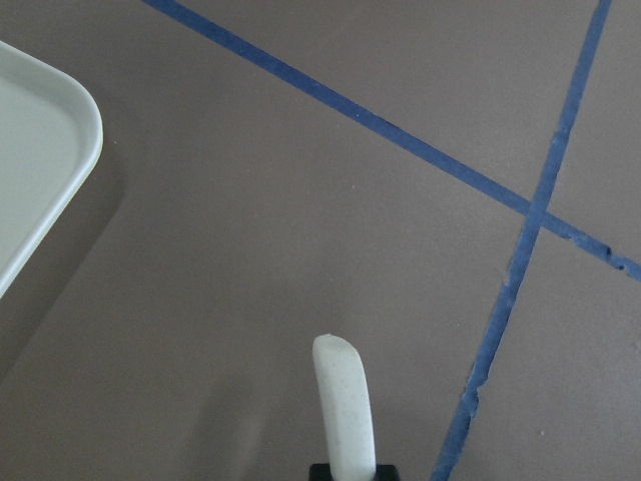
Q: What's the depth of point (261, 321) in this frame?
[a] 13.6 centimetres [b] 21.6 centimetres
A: [b]
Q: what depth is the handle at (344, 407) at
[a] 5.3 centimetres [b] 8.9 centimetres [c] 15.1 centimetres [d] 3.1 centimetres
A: [c]
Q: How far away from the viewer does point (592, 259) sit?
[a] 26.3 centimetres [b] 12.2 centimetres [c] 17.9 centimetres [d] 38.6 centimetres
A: [a]
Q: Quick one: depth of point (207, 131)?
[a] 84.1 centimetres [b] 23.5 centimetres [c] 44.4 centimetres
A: [b]
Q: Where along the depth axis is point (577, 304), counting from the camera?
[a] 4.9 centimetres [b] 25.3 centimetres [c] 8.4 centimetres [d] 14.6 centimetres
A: [b]
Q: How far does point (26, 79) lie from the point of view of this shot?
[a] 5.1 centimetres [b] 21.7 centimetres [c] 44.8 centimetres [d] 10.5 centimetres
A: [b]
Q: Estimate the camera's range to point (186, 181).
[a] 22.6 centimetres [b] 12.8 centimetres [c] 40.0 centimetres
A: [a]
